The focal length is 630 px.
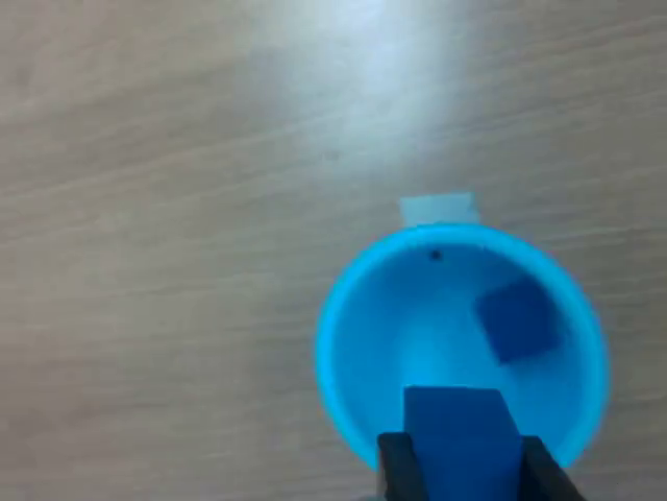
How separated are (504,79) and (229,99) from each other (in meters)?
0.129

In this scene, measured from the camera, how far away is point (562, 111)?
0.902 feet

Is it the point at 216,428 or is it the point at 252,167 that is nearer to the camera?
the point at 252,167

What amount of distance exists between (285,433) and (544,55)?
0.707ft

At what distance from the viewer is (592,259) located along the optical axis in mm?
278

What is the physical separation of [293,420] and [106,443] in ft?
0.358

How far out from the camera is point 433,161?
0.954 feet

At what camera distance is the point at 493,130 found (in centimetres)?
28.3

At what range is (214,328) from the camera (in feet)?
1.074

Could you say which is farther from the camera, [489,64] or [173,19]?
[173,19]

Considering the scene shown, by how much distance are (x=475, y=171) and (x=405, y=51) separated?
0.205ft

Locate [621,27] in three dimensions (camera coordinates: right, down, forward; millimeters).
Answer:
(119, -93, 266)

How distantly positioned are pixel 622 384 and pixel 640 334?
0.023 m

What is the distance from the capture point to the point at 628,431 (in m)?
0.283

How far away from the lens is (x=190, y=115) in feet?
1.043

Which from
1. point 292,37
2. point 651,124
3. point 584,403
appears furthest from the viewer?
point 292,37

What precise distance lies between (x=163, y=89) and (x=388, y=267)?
5.91 inches

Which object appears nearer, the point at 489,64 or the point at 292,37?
the point at 489,64

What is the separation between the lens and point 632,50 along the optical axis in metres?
0.266

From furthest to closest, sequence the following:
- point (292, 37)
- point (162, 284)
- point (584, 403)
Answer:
point (162, 284), point (292, 37), point (584, 403)

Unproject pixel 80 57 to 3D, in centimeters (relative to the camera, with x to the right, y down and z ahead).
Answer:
(-12.9, -9.9, 32.9)

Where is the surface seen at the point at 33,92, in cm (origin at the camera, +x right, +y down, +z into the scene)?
(-15.7, -8.4, 33.8)

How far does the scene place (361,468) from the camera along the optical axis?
316 millimetres
